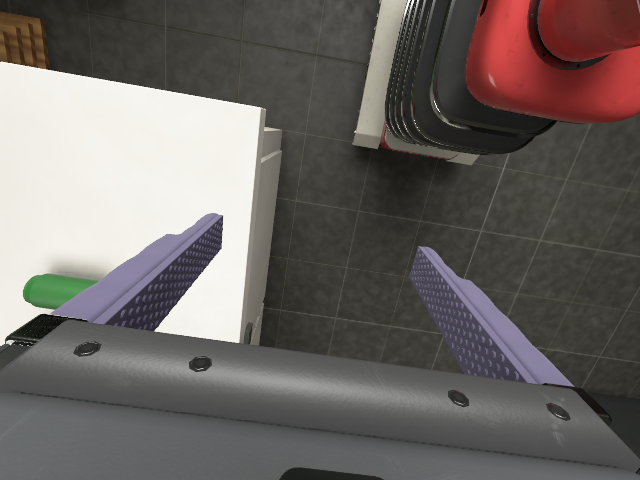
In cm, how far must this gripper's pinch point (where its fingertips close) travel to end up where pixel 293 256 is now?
135.0

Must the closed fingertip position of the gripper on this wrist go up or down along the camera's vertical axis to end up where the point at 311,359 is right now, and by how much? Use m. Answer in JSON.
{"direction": "down", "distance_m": 0.024}

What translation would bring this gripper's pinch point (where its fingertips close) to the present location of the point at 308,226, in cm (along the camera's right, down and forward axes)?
(-5.5, -7.0, 128.7)

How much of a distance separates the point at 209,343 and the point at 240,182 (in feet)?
1.58

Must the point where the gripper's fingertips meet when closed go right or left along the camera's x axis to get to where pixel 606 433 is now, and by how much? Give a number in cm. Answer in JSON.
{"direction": "right", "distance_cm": 6.4}

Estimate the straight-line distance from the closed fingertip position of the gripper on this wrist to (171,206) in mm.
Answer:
428

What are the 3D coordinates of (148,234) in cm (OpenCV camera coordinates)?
(-31.0, -1.0, 56.1)

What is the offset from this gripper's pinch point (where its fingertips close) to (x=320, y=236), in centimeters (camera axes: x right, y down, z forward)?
(0.3, -2.2, 130.4)

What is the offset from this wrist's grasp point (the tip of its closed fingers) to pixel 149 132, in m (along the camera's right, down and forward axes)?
(-0.275, -0.178, 0.293)

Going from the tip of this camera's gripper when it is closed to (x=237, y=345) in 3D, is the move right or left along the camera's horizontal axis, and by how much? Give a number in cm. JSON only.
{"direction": "left", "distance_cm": 2.0}

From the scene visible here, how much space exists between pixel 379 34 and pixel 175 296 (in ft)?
4.07

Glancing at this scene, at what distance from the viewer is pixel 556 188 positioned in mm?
1424

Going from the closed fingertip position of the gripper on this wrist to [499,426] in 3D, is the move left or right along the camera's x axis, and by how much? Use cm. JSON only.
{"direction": "right", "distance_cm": 3.8}

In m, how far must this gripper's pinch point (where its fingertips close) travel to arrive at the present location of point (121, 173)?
0.47

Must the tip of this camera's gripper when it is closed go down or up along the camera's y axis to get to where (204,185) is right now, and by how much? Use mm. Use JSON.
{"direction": "up", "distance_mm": 98}

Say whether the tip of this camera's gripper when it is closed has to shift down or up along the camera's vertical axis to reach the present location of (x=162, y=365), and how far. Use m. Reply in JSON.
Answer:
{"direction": "down", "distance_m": 0.022}

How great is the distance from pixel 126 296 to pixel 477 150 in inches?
34.86

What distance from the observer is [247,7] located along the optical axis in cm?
119.8

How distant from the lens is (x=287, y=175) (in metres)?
1.41

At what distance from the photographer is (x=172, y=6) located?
119.9 centimetres
